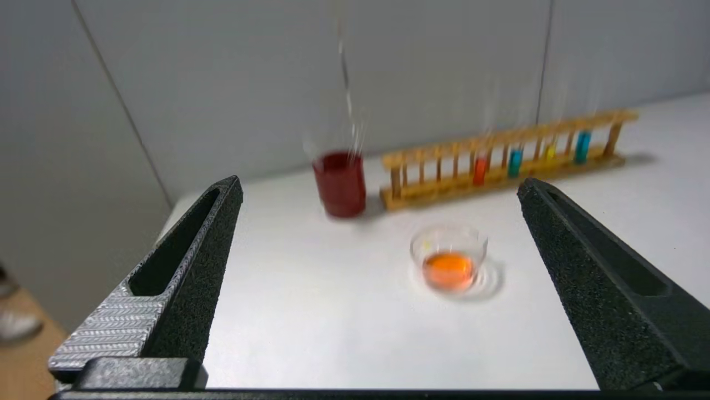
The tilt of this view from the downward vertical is 57 deg.
